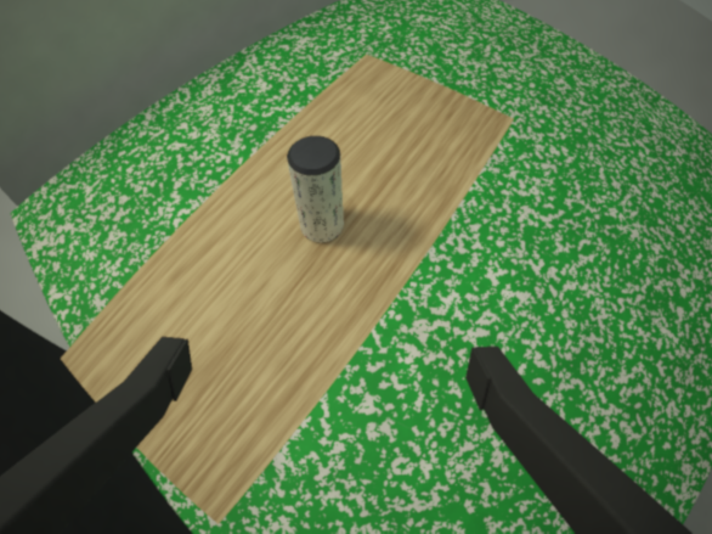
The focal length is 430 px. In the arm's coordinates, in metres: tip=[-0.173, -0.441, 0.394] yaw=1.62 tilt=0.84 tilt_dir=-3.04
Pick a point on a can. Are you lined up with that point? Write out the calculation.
Can: pixel (317, 186)
Spot straight below the gripper: (345, 441)
Error right in the picture: about -0.029 m
Error up in the picture: about 0.227 m
Picture right, in the arm's axes = (cos(yaw), sin(yaw)) = (cos(1.62), sin(1.62)) = (-0.049, 0.999)
Picture up, in the arm's axes = (-sin(yaw), cos(yaw)) = (-0.999, -0.049)
Move = error right * picture right + error up * picture up = -0.029 * (-0.049, 0.999) + 0.227 * (-0.999, -0.049) = (-0.225, -0.040) m
Goal = tip + move = (-0.173, -0.441) + (-0.225, -0.040) = (-0.398, -0.481) m
Distance to move = sqrt((-0.225)^2 + (-0.040)^2) = 0.229 m
Lined up (within 0.02 m)? 0.229 >= 0.02, so no
